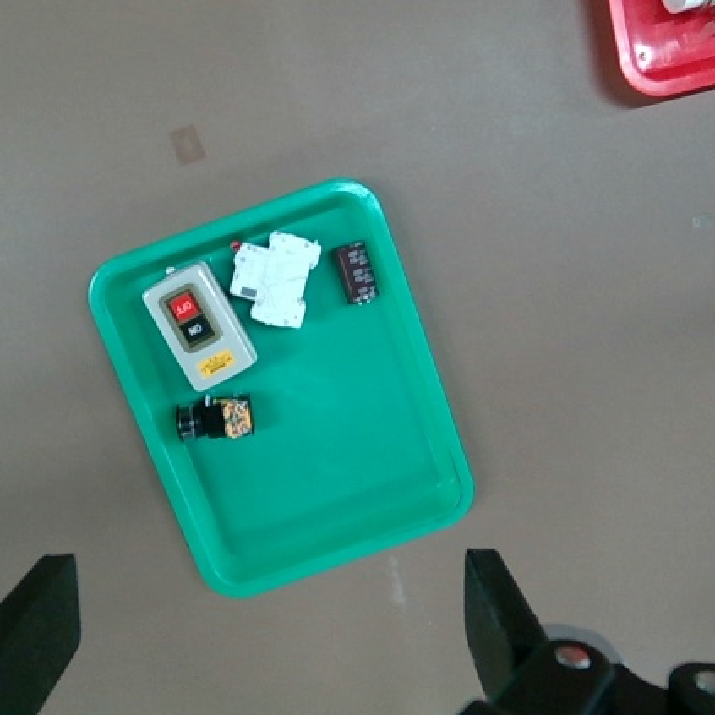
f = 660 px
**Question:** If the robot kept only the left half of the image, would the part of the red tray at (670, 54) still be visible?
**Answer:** no

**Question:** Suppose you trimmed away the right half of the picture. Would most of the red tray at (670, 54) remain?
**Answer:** no

